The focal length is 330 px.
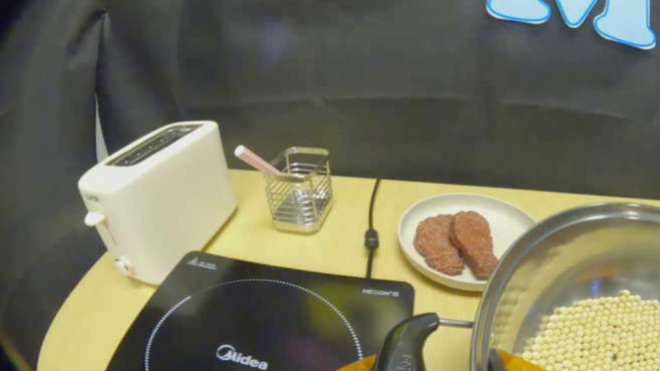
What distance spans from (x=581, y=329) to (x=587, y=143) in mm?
552

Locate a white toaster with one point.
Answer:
(156, 196)

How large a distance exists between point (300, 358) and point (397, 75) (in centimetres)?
54.3

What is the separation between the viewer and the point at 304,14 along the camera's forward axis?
55.1 cm

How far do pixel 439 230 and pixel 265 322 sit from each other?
0.288m

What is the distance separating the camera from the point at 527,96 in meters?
0.513

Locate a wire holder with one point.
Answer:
[300,187]

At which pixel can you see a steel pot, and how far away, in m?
(653, 252), 0.155 m

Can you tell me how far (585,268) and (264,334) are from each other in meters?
0.288

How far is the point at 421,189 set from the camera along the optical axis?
0.600 metres

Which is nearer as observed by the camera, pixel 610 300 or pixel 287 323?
pixel 610 300

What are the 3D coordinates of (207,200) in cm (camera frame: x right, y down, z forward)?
(-20.2, 2.3, 49.2)

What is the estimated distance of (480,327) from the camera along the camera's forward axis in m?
0.122

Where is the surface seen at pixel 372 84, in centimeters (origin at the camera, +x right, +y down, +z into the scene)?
(7.2, -22.2, 59.4)

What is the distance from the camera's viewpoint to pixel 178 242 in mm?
421

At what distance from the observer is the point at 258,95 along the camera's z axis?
2.169 feet

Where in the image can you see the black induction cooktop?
(241, 340)

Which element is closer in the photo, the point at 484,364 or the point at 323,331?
the point at 484,364

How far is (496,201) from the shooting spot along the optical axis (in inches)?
18.66

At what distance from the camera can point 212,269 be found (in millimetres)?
365

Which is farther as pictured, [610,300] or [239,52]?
[239,52]
